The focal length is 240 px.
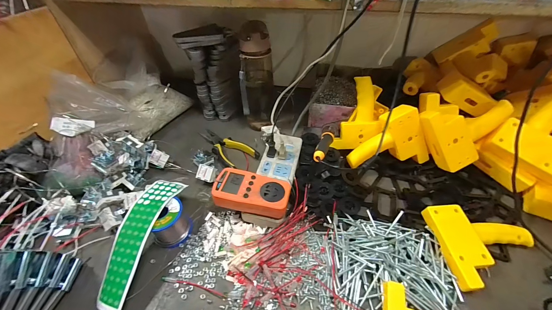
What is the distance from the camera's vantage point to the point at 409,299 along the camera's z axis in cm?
34.3

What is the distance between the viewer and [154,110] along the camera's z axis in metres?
0.611

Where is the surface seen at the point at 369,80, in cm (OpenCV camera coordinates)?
(19.4, -15.6, 49.7)

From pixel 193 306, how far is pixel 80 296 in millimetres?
181

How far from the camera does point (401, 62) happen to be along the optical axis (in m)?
0.645

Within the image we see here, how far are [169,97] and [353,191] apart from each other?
1.737ft

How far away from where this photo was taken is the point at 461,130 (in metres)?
0.451

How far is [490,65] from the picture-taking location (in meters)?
0.530

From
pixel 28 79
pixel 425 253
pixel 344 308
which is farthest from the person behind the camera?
pixel 28 79

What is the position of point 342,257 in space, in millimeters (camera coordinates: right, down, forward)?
(105, 162, 377)

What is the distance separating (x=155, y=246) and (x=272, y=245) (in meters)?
0.204

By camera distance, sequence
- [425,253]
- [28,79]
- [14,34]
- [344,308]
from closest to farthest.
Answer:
1. [344,308]
2. [425,253]
3. [14,34]
4. [28,79]

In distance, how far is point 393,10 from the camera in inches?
14.55

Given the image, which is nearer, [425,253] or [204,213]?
[425,253]

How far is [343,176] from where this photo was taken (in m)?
0.489

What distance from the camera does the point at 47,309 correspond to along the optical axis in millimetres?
338

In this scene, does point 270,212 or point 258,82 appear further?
point 258,82

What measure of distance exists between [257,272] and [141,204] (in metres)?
0.225

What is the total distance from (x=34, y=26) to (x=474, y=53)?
96.3cm

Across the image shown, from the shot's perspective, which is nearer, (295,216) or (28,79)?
(295,216)

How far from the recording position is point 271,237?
403 mm

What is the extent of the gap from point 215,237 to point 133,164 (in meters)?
0.244

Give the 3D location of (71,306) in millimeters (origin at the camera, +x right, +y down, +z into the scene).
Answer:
(-305, 227, 356)
